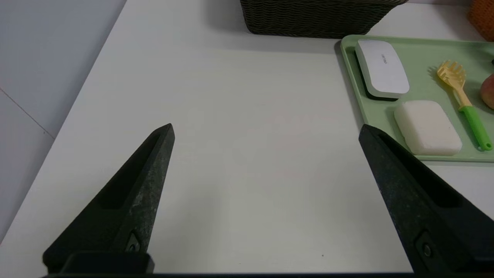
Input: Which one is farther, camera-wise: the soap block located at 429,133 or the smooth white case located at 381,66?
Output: smooth white case
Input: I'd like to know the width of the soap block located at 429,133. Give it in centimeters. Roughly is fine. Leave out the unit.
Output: 6
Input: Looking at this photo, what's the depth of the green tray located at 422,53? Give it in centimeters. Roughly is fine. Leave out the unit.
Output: 46
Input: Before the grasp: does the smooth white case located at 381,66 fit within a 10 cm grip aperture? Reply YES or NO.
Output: YES
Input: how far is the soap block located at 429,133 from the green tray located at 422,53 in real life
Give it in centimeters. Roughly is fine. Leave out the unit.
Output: 22
